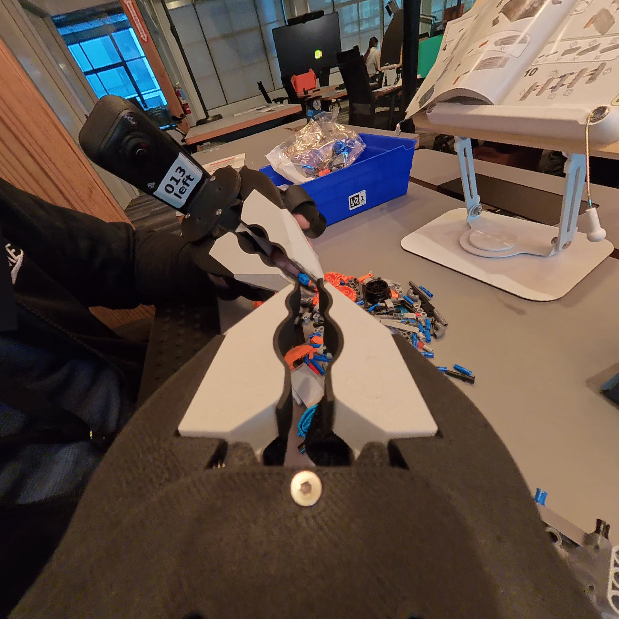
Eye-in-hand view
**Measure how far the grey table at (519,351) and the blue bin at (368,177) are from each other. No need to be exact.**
I'd say 41 cm.

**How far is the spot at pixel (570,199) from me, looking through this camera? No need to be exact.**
Maybe 27 cm.

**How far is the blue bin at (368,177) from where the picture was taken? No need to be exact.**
Estimated at 51 cm.

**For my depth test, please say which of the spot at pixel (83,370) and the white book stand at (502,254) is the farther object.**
The white book stand at (502,254) is more distant.

